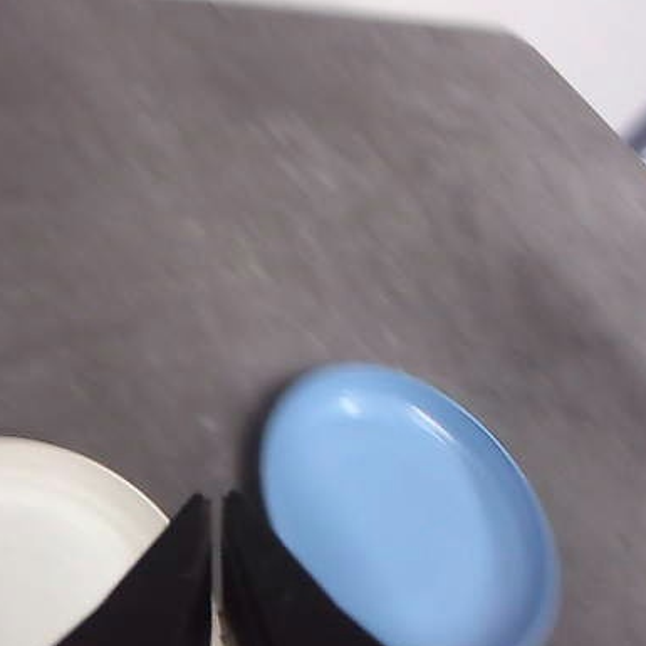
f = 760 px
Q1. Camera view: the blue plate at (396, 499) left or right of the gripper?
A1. Confirmed: right.

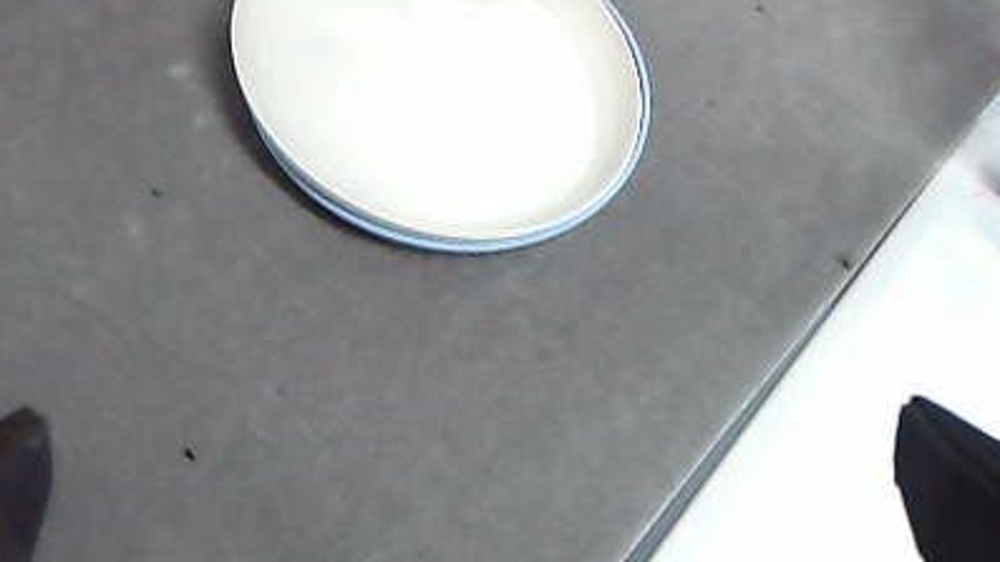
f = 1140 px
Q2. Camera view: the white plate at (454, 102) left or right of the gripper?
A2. Confirmed: left.

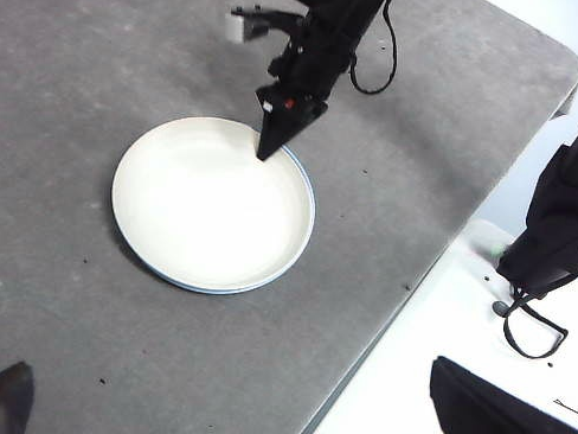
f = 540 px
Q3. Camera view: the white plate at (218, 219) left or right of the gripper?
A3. Confirmed: left.

